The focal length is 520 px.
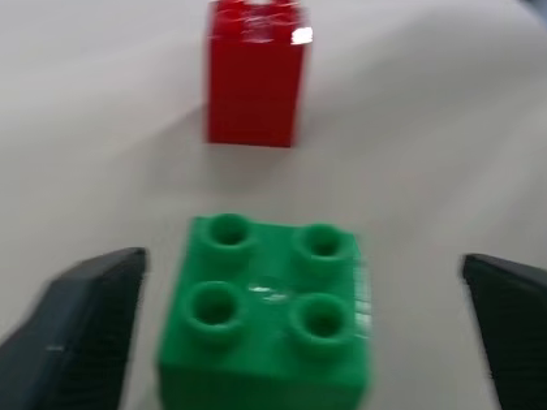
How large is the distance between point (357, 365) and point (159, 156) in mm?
116

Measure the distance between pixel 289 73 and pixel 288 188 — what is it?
1.45 inches

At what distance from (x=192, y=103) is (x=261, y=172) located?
49 mm

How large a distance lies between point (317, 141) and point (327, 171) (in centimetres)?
1.8

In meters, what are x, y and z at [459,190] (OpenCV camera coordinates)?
(0.060, -0.005, 0.166)

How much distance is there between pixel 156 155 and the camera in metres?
0.173

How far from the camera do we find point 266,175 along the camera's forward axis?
0.168 m

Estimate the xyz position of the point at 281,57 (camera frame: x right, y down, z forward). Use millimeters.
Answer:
(3, -46, 164)

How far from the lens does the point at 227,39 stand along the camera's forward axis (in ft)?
0.527

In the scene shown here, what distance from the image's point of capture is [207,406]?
8.2 cm

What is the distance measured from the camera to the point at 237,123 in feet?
0.579

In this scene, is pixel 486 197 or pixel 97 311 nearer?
pixel 97 311

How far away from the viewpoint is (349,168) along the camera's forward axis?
173 mm

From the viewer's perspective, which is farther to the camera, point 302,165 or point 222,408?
point 302,165

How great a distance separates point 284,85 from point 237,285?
0.098 m

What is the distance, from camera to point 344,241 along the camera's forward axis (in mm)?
91

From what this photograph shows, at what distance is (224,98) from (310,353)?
0.372ft

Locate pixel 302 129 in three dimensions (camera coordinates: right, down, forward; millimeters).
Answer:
(11, -27, 190)

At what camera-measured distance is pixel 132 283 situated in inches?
3.69

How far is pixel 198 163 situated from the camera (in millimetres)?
171

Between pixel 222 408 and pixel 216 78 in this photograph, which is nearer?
pixel 222 408
